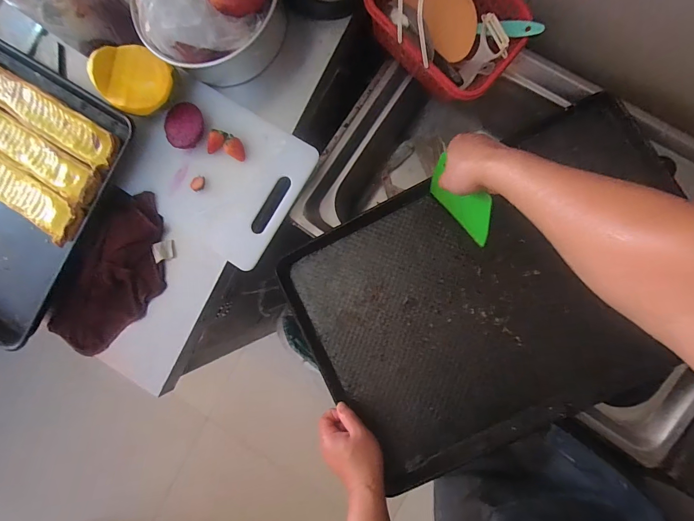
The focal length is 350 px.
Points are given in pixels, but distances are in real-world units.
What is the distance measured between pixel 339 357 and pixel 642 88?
0.655m

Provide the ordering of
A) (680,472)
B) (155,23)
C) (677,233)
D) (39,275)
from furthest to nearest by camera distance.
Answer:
(39,275) → (680,472) → (155,23) → (677,233)

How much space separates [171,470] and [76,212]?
1398 mm

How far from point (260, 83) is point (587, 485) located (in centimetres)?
71.7

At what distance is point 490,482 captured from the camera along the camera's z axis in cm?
53.0

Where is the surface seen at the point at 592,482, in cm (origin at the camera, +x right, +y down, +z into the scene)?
(28.8, 26.1, 41.4)

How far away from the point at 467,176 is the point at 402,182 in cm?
38.0

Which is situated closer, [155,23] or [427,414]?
[155,23]

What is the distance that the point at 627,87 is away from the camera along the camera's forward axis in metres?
0.582

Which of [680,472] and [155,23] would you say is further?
[680,472]

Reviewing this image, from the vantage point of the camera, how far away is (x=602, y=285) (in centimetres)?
30.3

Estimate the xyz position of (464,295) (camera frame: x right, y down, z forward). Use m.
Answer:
(0.190, 0.056, 0.566)

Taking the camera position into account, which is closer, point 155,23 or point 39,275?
point 155,23

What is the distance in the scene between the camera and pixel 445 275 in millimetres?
574

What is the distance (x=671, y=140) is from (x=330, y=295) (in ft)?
1.876

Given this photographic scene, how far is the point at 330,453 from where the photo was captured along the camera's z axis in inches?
19.44

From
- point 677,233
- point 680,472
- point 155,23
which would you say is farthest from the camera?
point 680,472

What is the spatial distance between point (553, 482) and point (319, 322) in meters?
0.383

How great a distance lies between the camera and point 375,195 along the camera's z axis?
76.4cm

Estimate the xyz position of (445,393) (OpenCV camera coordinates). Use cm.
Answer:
(15.5, 21.0, 55.5)

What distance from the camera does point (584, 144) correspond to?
55.7 cm

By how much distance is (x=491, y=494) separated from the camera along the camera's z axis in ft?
1.604

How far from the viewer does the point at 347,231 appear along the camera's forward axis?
0.583 m
